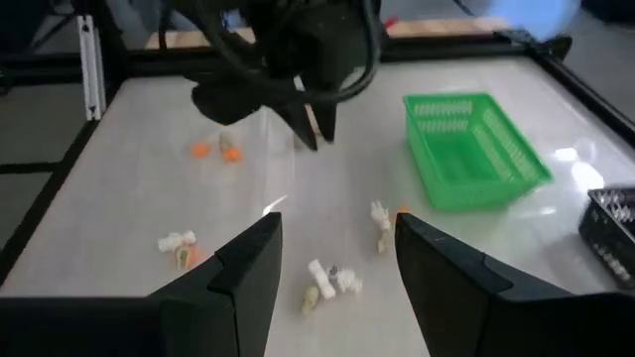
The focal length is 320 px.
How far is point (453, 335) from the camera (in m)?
0.07
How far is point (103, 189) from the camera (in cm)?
37.8
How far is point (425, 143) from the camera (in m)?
0.34
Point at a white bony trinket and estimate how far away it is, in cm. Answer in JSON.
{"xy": [327, 291], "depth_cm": 28.2}
